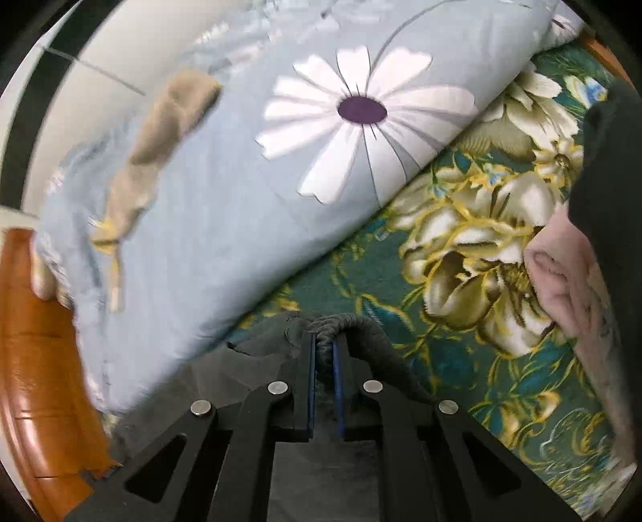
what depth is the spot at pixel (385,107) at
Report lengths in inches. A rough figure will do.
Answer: 7in
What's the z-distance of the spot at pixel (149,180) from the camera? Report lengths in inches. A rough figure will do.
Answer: 13in
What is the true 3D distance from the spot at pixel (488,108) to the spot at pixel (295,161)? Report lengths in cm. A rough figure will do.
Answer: 20cm
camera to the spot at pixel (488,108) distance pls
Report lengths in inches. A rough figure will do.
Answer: 6in
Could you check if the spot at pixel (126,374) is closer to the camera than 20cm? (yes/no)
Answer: No
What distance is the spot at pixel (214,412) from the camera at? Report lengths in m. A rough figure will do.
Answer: 0.06m
